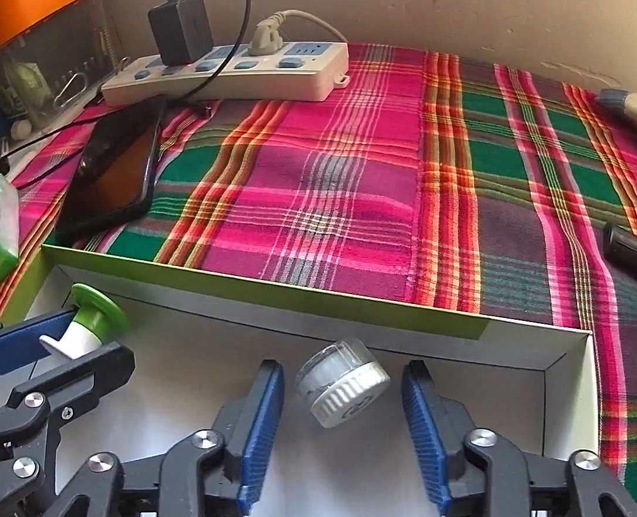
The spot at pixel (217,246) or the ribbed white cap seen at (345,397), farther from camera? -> The spot at pixel (217,246).
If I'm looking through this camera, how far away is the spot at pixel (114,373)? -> 117mm.
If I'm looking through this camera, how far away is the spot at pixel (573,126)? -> 228mm.
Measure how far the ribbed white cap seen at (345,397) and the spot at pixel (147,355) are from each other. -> 93mm.
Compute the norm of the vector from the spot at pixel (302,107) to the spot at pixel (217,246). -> 137mm.
